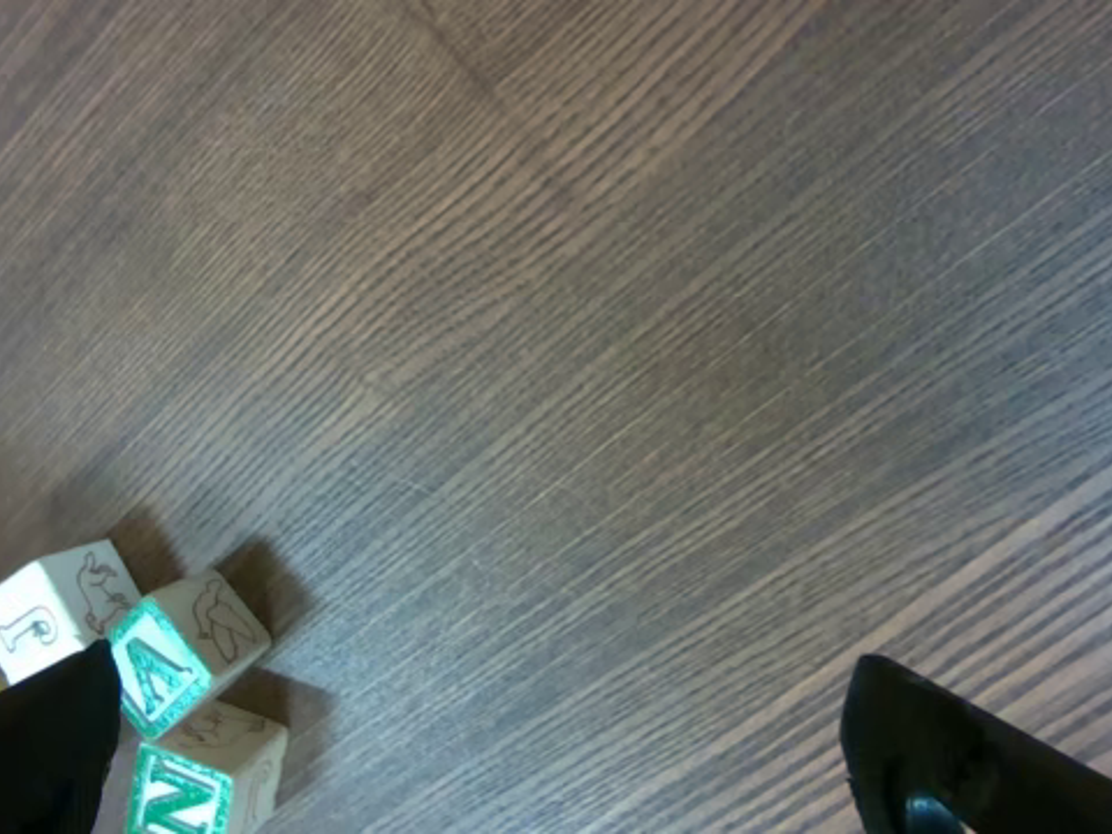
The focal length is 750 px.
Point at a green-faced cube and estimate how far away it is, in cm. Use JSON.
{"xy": [193, 638], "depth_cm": 19.6}
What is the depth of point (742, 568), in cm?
18.7
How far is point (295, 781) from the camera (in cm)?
22.1
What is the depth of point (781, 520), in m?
0.184
